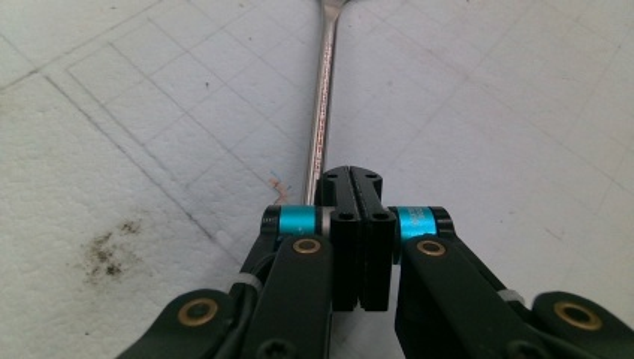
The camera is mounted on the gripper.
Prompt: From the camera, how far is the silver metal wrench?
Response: I'd say 12.5 centimeters.

